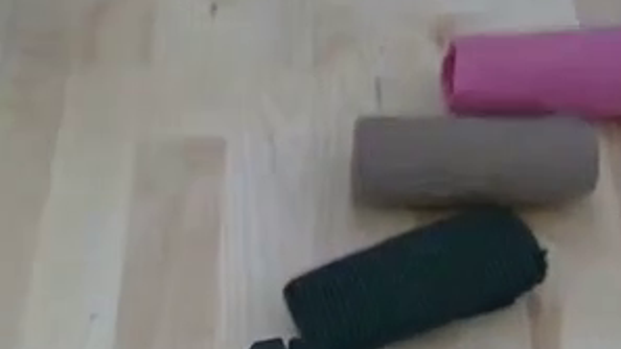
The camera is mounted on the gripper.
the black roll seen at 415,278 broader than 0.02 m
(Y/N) Y.
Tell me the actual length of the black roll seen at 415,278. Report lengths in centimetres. Maybe 10.7 cm.
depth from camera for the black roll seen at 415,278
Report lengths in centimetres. 27.8 cm or so.
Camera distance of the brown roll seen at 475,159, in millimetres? It's roughly 297 mm from the lens.
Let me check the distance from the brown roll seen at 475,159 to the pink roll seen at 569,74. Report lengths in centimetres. About 6.4 cm apart.
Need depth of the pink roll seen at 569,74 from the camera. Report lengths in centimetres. It's about 30.8 cm away.
